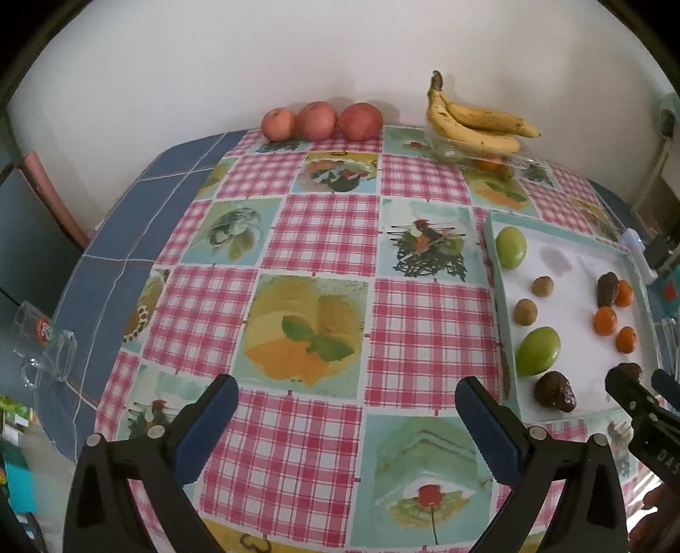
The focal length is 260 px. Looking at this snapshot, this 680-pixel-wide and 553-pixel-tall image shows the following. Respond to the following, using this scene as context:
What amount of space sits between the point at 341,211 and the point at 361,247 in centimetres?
6.3

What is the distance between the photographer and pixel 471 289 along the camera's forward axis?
247 mm

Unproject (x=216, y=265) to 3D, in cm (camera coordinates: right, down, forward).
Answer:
(-14.9, -4.0, 27.7)

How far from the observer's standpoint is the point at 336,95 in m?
0.404

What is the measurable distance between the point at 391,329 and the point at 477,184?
268 millimetres

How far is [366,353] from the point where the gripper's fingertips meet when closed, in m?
0.094

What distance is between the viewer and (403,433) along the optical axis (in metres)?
0.186

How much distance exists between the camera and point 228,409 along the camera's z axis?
89 mm

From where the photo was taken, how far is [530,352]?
181 millimetres

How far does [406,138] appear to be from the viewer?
0.409 meters

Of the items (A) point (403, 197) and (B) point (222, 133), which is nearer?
(A) point (403, 197)

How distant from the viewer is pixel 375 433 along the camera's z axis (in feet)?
0.614

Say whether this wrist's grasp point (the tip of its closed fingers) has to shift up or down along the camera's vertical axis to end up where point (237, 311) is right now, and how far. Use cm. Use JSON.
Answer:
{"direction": "up", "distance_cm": 2.2}

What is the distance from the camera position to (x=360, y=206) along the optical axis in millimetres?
309

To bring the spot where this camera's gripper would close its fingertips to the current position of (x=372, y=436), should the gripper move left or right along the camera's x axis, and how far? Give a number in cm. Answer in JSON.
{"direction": "right", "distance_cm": 2.3}

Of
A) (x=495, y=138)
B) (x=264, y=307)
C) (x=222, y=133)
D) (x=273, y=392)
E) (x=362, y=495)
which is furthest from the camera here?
(x=222, y=133)

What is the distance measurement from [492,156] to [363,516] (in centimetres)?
46.1

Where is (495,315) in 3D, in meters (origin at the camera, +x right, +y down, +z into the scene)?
(0.152, 0.017, 0.231)

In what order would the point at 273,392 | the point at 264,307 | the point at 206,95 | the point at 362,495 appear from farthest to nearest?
1. the point at 206,95
2. the point at 264,307
3. the point at 273,392
4. the point at 362,495

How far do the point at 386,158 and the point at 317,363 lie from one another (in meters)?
0.325

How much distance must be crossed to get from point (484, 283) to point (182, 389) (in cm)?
32.7

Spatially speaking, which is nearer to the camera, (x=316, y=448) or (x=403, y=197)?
(x=316, y=448)

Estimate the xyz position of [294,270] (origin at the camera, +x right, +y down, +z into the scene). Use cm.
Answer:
(-5.2, -3.0, 26.8)

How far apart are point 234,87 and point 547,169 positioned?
2.258 feet

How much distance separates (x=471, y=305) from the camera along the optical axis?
0.239m

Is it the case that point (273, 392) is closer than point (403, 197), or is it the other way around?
point (273, 392)

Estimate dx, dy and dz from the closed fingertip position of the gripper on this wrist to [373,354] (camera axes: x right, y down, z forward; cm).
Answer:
(2.5, 1.3, 9.0)
